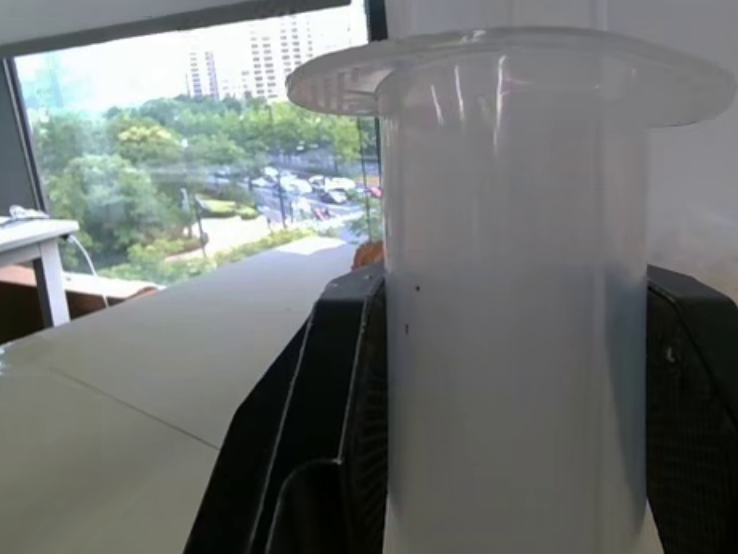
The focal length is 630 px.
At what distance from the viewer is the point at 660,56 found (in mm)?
74

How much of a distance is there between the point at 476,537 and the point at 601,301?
0.111 ft

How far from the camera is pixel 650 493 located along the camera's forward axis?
79 millimetres

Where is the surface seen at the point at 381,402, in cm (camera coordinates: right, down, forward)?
(0.2, 1.6, 8.1)

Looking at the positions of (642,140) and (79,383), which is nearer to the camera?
(642,140)

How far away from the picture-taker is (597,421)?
0.254 feet

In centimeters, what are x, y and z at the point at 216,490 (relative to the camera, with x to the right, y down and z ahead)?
(-1.4, 2.0, 6.2)

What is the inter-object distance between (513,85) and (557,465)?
0.153ft

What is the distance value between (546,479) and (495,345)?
1.8 centimetres

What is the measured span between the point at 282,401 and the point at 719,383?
45mm

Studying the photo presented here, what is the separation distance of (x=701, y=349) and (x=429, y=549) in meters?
0.043

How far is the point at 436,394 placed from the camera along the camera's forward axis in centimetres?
8.1

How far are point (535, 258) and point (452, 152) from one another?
16 millimetres

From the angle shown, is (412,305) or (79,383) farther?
(79,383)

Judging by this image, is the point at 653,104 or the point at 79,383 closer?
the point at 653,104

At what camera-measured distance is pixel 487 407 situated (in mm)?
79

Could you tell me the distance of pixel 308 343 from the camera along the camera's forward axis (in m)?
0.075

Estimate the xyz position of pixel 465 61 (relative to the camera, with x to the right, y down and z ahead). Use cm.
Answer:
(1.2, -2.6, 7.5)

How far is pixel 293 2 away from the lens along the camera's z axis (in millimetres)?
819

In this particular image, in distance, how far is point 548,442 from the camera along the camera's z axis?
0.255 ft

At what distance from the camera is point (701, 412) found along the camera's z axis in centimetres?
6.5
